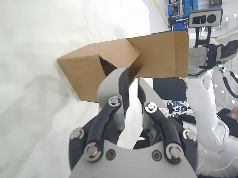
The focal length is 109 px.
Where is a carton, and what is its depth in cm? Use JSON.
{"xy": [87, 71], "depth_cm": 15.0}
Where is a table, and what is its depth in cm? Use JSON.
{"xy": [48, 15], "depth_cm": 14.9}
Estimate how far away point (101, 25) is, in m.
0.249
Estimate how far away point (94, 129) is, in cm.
6.4
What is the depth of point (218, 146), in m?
0.394
